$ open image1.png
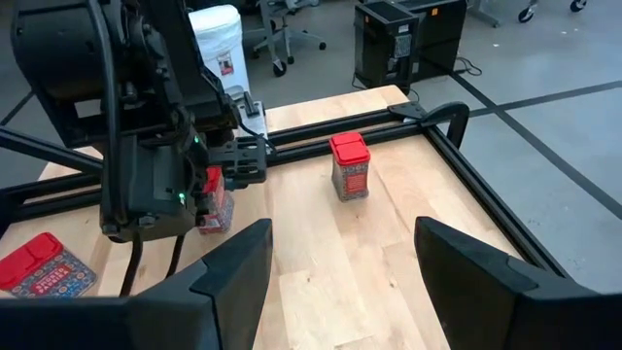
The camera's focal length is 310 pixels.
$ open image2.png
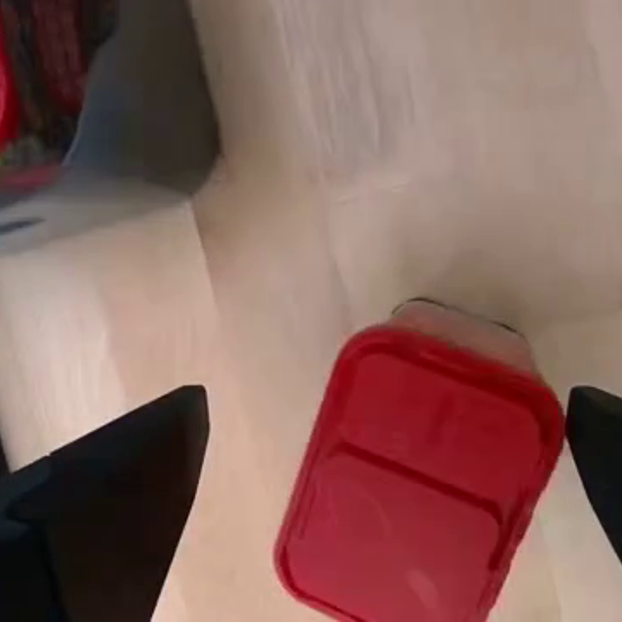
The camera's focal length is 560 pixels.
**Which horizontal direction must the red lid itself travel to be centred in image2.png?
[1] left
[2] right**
1

